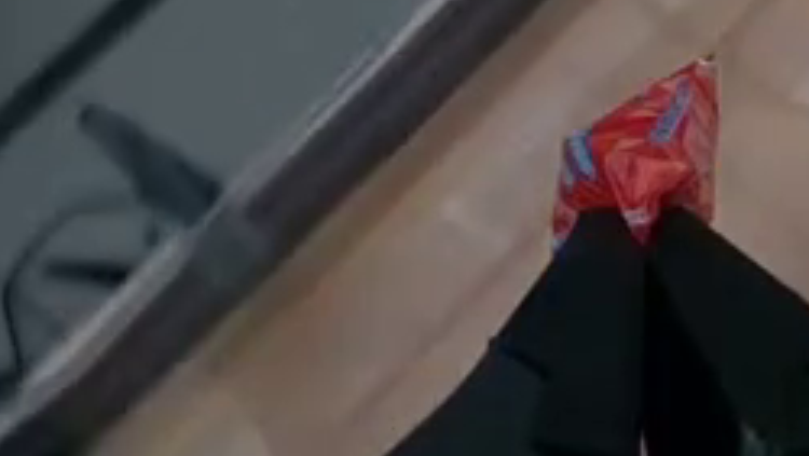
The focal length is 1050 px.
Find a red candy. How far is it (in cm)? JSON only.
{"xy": [639, 160], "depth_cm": 11.1}
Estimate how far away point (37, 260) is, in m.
1.474
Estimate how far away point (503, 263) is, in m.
0.360
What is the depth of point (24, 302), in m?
1.445
